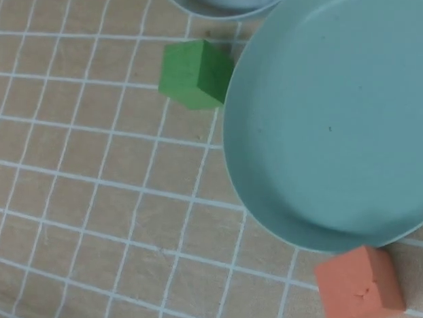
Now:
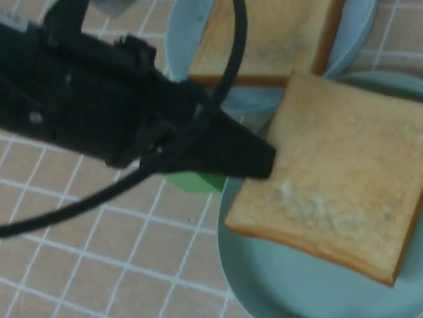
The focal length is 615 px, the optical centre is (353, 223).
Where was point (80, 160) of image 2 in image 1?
[82, 89]
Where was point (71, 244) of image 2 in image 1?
[85, 174]
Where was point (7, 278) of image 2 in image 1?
[28, 214]
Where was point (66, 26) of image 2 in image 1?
moved
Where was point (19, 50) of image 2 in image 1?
moved
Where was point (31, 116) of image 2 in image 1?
moved
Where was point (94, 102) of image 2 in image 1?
moved
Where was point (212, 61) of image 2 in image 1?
out of view
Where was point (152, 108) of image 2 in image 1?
moved
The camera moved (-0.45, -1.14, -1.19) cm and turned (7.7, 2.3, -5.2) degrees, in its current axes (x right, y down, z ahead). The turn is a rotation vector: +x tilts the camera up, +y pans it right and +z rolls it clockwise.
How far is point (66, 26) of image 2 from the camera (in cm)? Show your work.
In image 1: it moved, so can't triangulate
Depth ~ 30.4 cm
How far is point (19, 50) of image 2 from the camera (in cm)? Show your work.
In image 1: it moved, so can't triangulate
Depth ~ 29.3 cm
